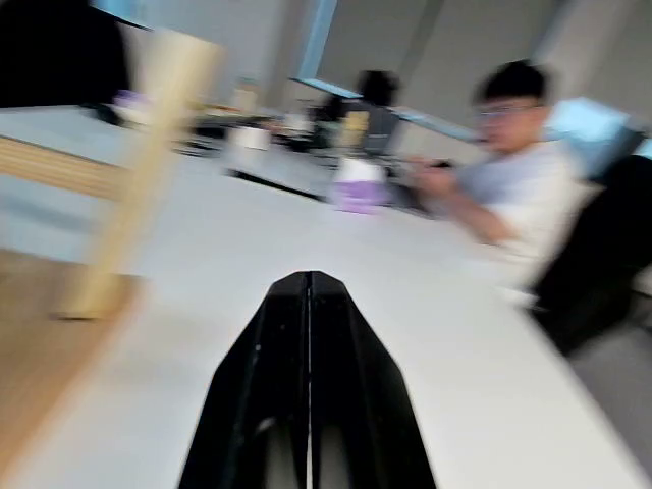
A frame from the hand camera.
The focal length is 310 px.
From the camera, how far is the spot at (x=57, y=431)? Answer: Somewhere near 19.0 centimeters.
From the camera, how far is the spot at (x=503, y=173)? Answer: Somewhere near 96.7 centimeters.
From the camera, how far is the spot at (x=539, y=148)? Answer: Somewhere near 93.7 centimeters.
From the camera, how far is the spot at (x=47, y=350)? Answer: Somewhere near 21.6 centimeters.
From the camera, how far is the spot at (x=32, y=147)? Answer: Somewhere near 21.2 centimeters.
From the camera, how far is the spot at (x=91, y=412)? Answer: Somewhere near 20.6 centimeters.
